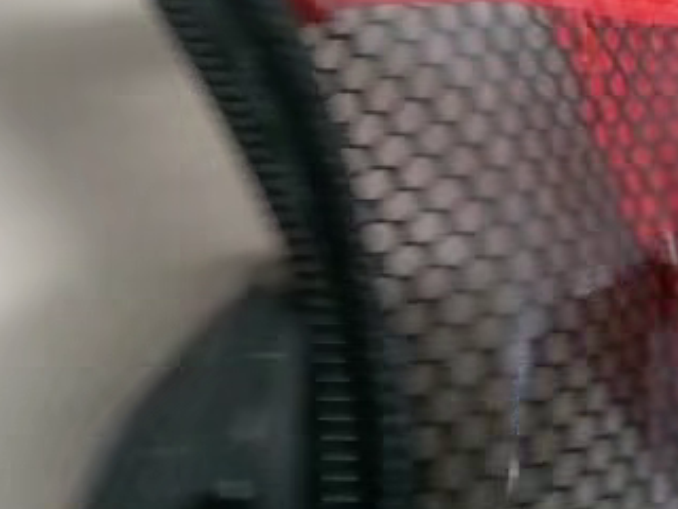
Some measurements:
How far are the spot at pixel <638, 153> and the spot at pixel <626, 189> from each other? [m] 0.007 meters
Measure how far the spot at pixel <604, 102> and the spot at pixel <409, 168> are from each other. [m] 0.034 meters
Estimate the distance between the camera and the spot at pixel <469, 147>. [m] 0.097 meters
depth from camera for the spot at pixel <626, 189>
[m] 0.106 meters
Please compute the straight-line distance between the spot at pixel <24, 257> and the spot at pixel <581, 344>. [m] 0.064 meters
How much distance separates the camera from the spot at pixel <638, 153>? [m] 0.109 meters
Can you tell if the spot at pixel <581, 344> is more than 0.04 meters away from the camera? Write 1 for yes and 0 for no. 1
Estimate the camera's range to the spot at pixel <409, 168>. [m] 0.093 meters
